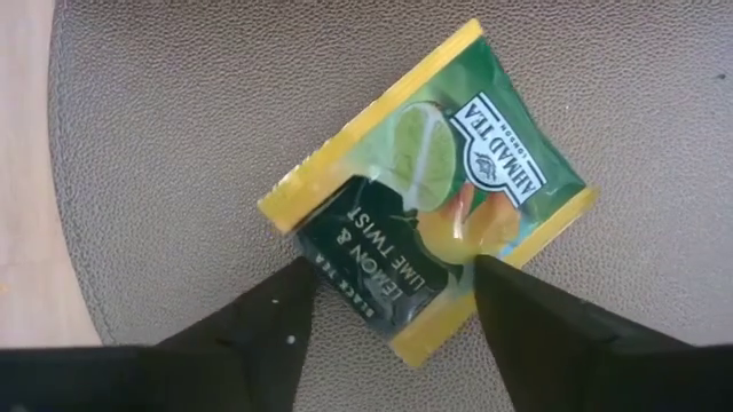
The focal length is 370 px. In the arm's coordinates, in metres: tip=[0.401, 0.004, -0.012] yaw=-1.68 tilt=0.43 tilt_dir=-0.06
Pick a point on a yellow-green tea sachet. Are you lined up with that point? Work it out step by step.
Yellow-green tea sachet: pixel (439, 184)
Spot straight below the gripper: (399, 271)
Error right in the image ≈ 0.010 m
Error up in the image ≈ 0.024 m
Image right, in the arm's axes = (cos(yaw), sin(yaw)) = (cos(-1.68), sin(-1.68)) = (-0.109, -0.994)
Image up, in the arm's axes = (-sin(yaw), cos(yaw)) = (0.994, -0.109)
Move = error right × image right + error up × image up = 0.010 × (-0.109, -0.994) + 0.024 × (0.994, -0.109) = (0.023, -0.013) m
Goal = tip + move = (0.401, 0.004) + (0.023, -0.013) = (0.424, -0.009) m
Distance to move = √(0.023² + (-0.013)²) = 0.026 m
Lined up (within 0.02 m)? 0.026 ≥ 0.02, so no
